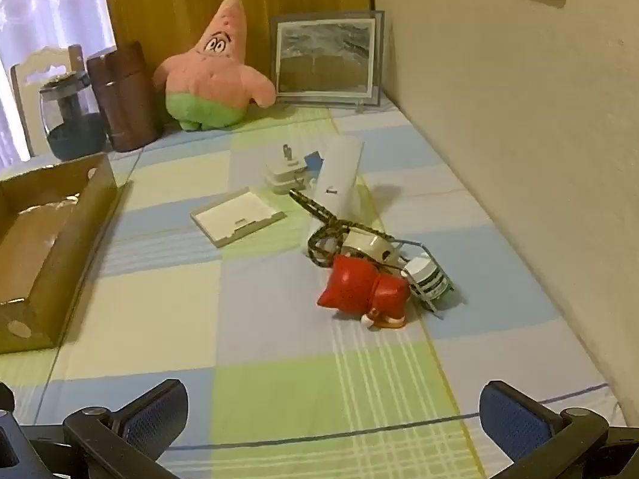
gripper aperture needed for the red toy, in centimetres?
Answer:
3.9 cm
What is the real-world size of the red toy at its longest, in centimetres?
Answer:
6.4 cm
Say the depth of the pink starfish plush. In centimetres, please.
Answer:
67.3 cm
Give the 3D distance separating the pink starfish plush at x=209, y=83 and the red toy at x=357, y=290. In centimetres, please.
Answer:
50.7 cm
